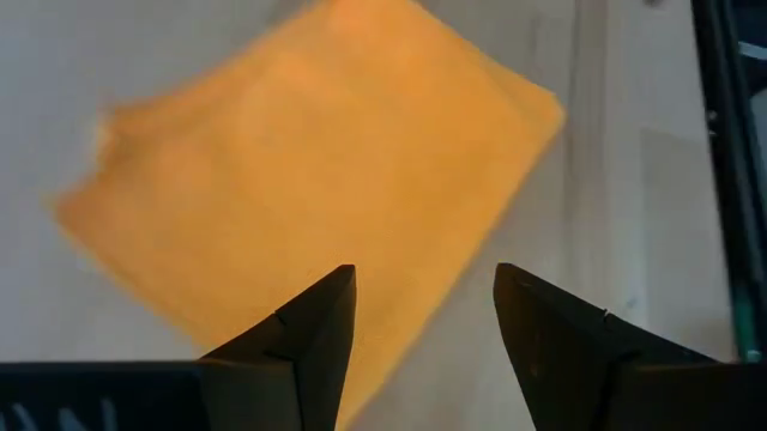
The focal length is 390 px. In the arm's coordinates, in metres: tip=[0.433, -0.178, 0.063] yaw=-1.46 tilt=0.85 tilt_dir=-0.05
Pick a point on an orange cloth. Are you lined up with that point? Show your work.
Orange cloth: pixel (344, 151)
Where the gripper would land if lowered vertically: (386, 332)
Gap right in the image ≈ -0.022 m
Gap up in the image ≈ 0.088 m
Image right, in the arm's axes = (cos(yaw), sin(yaw)) = (cos(-1.46), sin(-1.46)) = (0.111, -0.994)
Image up, in the arm's axes = (-sin(yaw), cos(yaw)) = (0.994, 0.111)
Move = gap right × image right + gap up × image up = -0.022 × (0.111, -0.994) + 0.088 × (0.994, 0.111) = (0.085, 0.032) m
New position = tip + move = (0.433, -0.178) + (0.085, 0.032) = (0.518, -0.146) m
Length of the move = √(0.085² + 0.032²) = 0.091 m
Lined up (within 0.02 m)? 0.091 ≥ 0.02, so no
